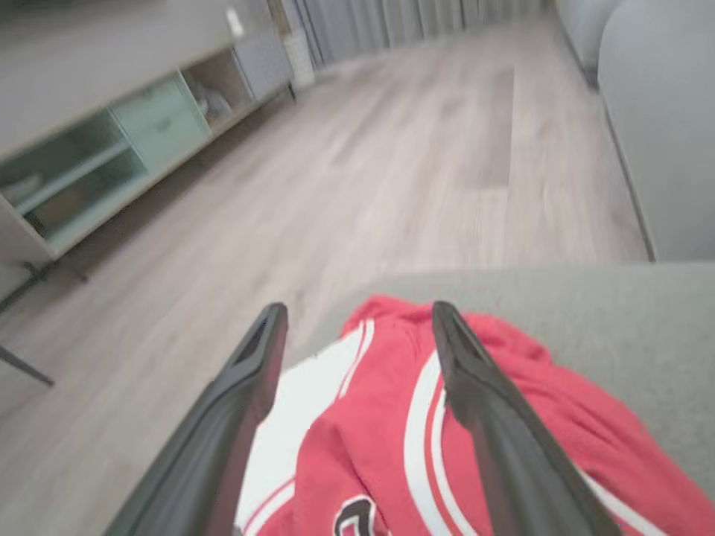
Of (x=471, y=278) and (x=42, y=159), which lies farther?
(x=42, y=159)

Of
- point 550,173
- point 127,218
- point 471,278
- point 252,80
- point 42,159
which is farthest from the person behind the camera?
point 252,80

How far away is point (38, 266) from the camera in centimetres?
152.2

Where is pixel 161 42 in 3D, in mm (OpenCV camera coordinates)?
(-1112, -1280, 2071)

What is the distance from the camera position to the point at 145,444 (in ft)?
2.389

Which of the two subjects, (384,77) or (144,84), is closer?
(144,84)

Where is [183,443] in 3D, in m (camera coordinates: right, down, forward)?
(-0.030, 0.030, 0.061)

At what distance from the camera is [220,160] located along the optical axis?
2097 millimetres

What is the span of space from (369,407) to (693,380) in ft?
0.584

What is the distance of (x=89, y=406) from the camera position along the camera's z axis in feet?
2.827

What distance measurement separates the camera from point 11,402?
0.956m

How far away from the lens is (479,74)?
1.958 meters

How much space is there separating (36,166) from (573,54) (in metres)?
2.510

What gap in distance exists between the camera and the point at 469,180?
116.0 cm

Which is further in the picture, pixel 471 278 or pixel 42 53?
pixel 42 53

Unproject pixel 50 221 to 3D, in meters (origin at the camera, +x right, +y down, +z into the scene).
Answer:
(-1.273, -0.194, 1.479)

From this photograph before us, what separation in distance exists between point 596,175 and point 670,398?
3.284 ft

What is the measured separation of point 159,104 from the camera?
5.513ft

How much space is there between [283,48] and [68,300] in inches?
81.06

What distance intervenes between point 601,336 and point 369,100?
2164 mm

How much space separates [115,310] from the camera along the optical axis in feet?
3.846

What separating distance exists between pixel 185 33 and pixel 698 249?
2.704 m

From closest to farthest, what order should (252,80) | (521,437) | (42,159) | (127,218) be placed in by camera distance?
1. (521,437)
2. (42,159)
3. (127,218)
4. (252,80)
